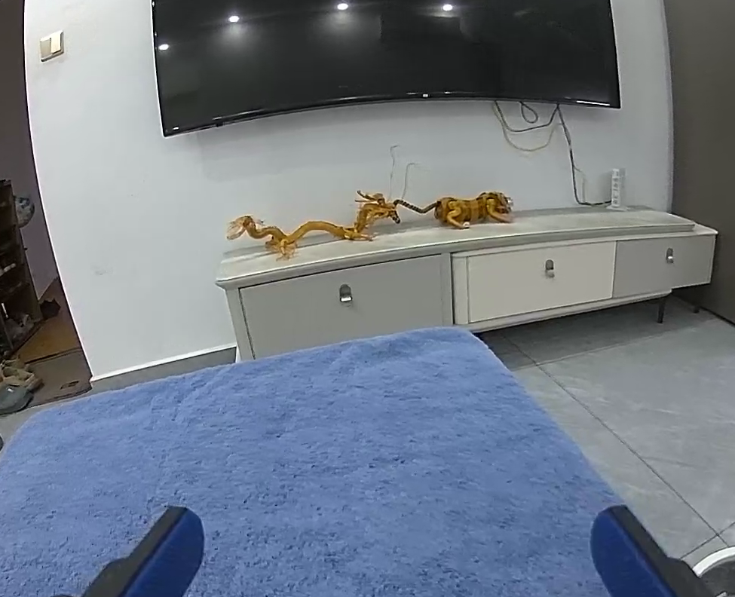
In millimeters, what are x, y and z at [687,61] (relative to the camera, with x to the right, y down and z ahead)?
(1316, -1093, 1442)

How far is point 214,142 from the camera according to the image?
1.339m

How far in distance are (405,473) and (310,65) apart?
1268 millimetres

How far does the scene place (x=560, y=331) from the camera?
5.266 ft

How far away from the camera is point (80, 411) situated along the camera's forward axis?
0.477m

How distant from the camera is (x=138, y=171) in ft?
4.291

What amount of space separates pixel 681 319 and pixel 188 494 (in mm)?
1928

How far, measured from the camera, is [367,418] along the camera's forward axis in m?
0.401

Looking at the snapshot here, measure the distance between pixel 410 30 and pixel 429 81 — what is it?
0.603 feet

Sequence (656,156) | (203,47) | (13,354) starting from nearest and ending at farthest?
(203,47), (656,156), (13,354)

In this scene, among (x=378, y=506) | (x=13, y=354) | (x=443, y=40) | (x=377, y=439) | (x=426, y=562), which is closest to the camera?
(x=426, y=562)

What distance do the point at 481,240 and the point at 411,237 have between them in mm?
204

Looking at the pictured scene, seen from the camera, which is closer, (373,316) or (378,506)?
(378,506)

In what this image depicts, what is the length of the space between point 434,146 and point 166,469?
136.2cm

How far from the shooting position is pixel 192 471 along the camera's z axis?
0.358 m

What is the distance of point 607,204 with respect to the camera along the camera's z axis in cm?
168.4

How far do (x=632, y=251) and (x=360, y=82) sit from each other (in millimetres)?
1065

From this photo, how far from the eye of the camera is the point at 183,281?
1450mm

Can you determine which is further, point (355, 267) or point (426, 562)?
point (355, 267)

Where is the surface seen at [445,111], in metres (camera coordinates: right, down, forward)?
(0.251, -0.637, 1.460)

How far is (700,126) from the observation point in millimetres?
1483

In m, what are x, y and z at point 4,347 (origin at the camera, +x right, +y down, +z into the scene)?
(-2.249, 0.190, 2.198)

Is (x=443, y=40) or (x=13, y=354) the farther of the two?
(x=13, y=354)
